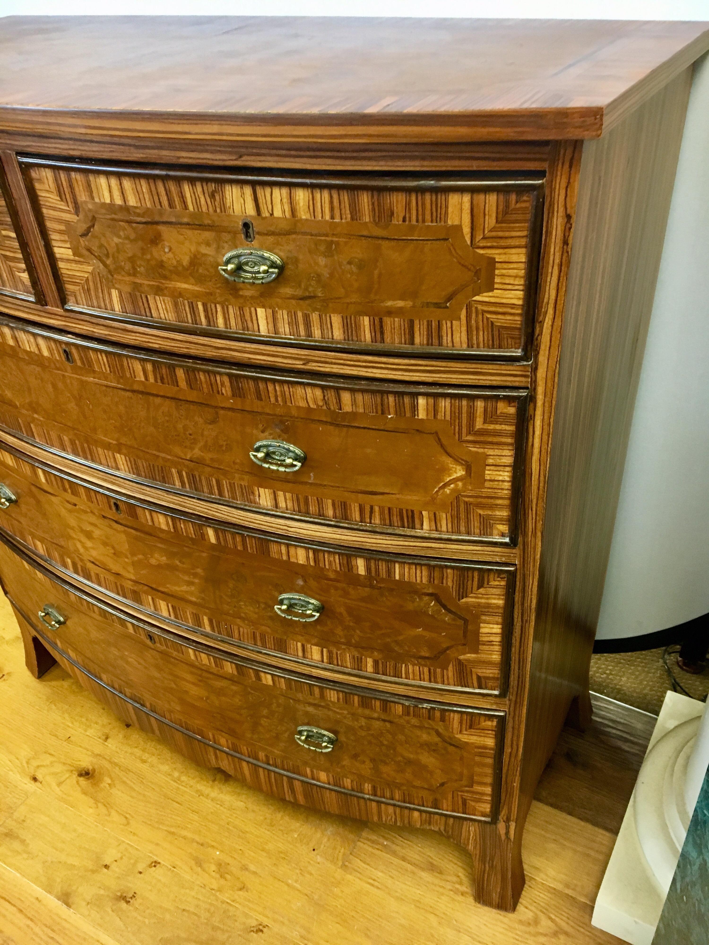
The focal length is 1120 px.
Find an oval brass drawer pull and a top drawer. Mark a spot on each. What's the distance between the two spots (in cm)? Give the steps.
Oval brass drawer pull: pixel (252, 267), depth: about 110.7 cm
Top drawer: pixel (300, 256), depth: about 108.5 cm
Offset in the image plane: about 4.9 cm
Depth offset = 110.7 - 108.5 = 2.2 cm
Distance = sqrt(offset in the image plane^2 + depth offset^2) = sqrt(4.9^2 + 2.2^2) = 5.4 cm
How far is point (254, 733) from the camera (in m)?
1.512
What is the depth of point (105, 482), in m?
1.386
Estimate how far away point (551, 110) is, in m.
0.942
